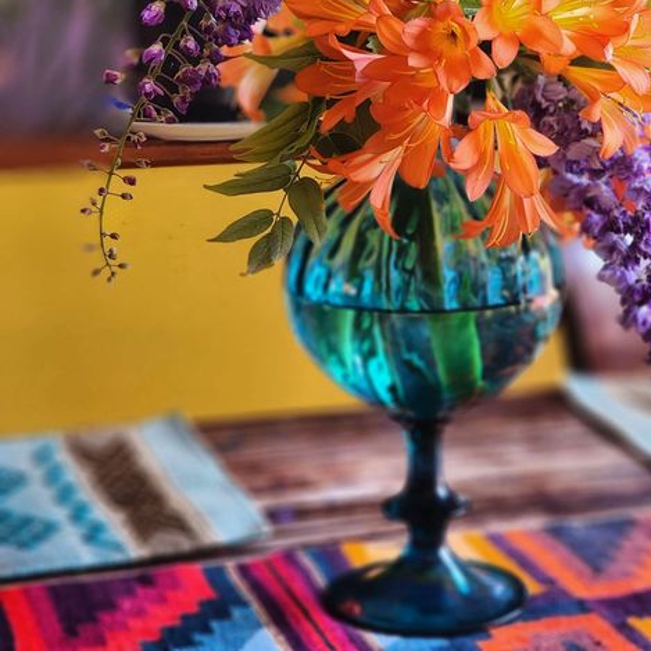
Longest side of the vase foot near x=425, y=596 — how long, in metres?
It measures roughly 0.12 m.

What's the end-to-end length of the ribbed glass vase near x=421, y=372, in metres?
I'd say 0.25 m.

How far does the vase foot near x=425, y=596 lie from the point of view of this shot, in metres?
Close to 1.25 m.

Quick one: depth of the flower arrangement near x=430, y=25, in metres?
1.06 m from the camera.

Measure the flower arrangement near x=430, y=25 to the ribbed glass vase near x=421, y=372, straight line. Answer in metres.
I'd say 0.25 m.

